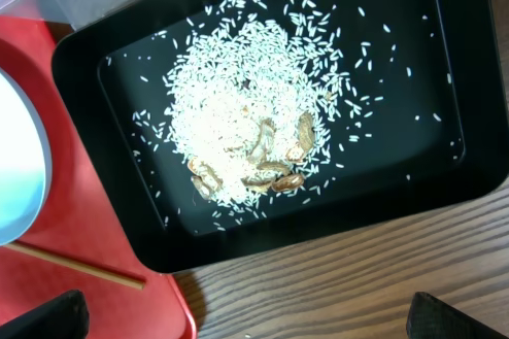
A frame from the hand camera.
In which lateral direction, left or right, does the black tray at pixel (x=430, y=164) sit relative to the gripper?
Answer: right
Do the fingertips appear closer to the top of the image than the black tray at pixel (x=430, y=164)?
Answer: no
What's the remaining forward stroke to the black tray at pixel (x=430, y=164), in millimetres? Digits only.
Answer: 159
